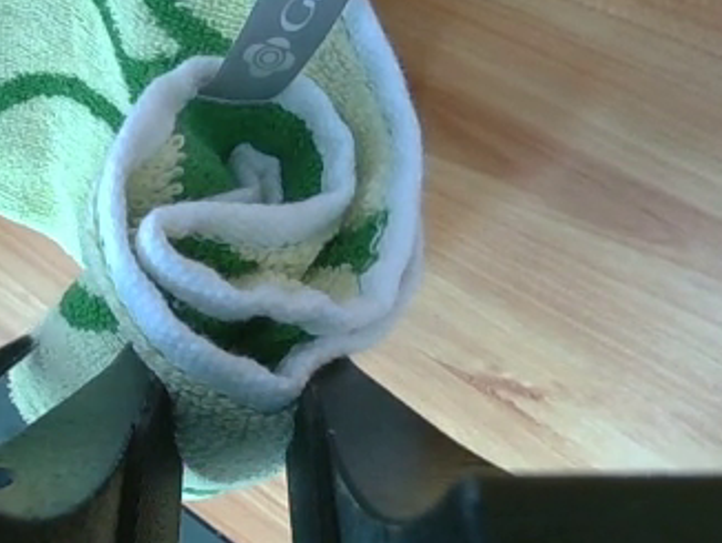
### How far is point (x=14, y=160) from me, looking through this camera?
7.8 inches, roughly.

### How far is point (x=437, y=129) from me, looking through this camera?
6.0 inches, roughly.

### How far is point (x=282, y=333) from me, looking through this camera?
4.6 inches, roughly.

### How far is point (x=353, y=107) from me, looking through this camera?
5.0 inches, roughly.

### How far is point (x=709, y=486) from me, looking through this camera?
1.5 inches, roughly.

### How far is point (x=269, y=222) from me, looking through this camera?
4.8 inches, roughly.

